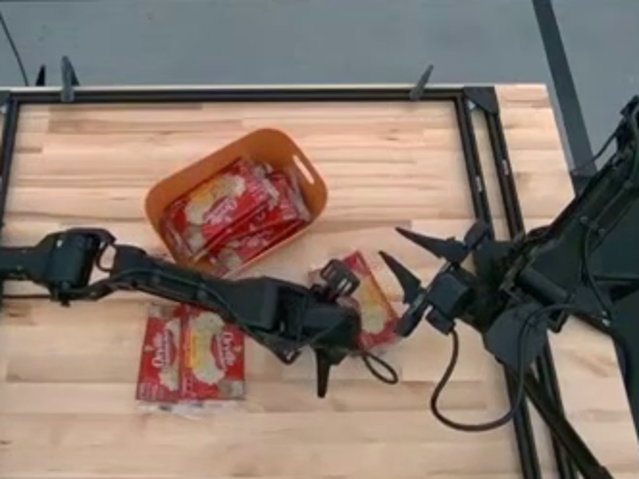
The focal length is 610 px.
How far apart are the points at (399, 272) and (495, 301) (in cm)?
12.3
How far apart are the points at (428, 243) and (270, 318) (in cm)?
23.0
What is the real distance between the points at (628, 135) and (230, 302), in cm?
53.1
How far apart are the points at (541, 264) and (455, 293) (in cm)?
12.2
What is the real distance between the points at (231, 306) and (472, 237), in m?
0.313
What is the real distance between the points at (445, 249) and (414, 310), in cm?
9.9
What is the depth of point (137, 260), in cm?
74.3
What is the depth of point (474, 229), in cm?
76.5
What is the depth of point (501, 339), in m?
0.692
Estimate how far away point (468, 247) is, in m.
0.769
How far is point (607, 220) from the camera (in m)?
0.729
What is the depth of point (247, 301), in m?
0.777
